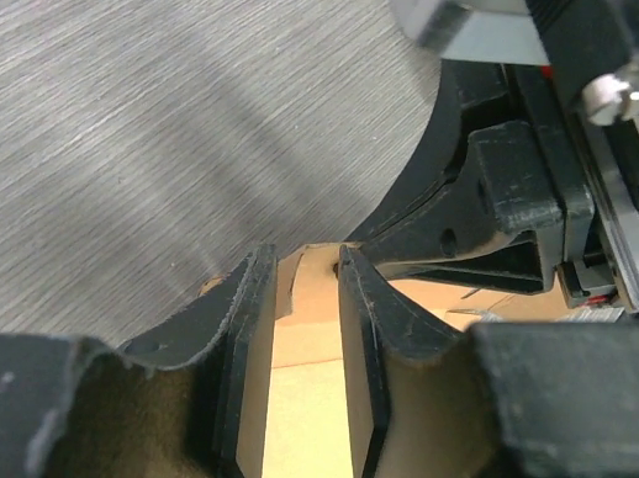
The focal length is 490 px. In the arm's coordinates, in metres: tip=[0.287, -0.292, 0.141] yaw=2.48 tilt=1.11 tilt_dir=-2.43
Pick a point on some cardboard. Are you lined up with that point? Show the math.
Cardboard: at (310, 417)
Spot straight below the gripper: (224, 272)
Error right in the image ≈ 0.051 m
Error up in the image ≈ -0.078 m
Image right, in the arm's axes = (cos(yaw), sin(yaw)) = (cos(2.48), sin(2.48)) = (-0.789, 0.614)
Image up, in the arm's axes = (-sin(yaw), cos(yaw)) = (-0.614, -0.789)
Move = error right × image right + error up × image up = 0.051 × (-0.789, 0.614) + (-0.078) × (-0.614, -0.789) = (0.008, 0.093) m
Goal = tip + move = (0.287, -0.292) + (0.008, 0.093) = (0.295, -0.199) m
Length of the move = √(0.008² + 0.093²) = 0.093 m
Lined up (within 0.02 m)? 0.093 ≥ 0.02, so no
